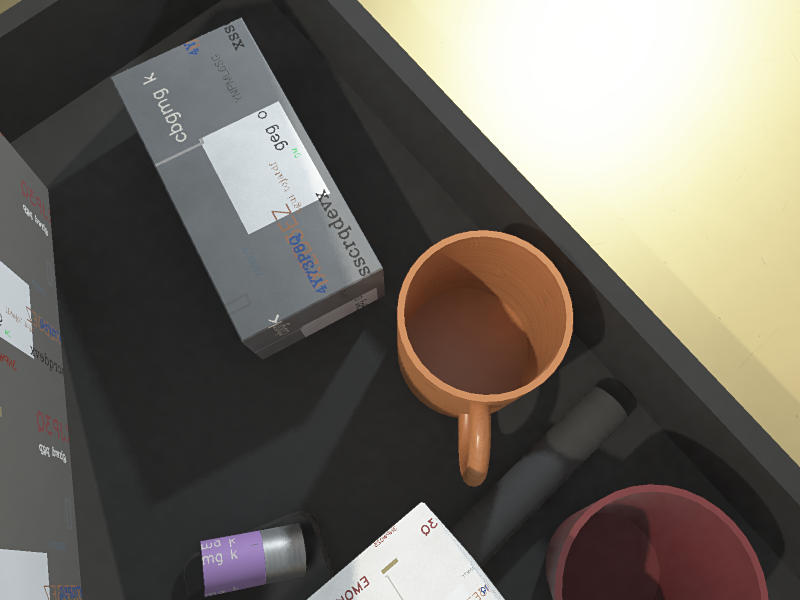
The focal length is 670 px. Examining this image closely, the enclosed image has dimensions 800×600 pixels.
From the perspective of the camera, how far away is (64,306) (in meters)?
0.404

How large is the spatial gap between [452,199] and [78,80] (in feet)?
0.814

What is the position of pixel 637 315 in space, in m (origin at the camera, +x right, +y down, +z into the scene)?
(0.116, 0.008, 0.329)

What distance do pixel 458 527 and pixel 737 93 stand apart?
0.331 metres

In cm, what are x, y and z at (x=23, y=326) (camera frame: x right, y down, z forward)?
(-17.0, 1.2, 30.5)

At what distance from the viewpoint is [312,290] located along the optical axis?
0.348 m

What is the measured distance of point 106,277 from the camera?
40.8cm

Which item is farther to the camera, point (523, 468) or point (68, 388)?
point (68, 388)

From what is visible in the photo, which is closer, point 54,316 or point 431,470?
point 54,316

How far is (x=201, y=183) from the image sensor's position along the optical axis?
0.363 m

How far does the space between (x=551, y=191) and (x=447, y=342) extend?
11.9cm

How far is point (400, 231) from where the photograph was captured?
416mm

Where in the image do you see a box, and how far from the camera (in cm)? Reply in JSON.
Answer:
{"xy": [250, 189], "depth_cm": 36.2}

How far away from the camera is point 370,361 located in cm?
39.6

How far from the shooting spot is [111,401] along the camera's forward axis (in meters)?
0.390

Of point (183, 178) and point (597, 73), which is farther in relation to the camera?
point (597, 73)

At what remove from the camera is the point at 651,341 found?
0.326 metres

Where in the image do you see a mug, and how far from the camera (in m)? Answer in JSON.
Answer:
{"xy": [480, 332], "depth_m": 0.396}

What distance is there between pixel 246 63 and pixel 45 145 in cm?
15.1
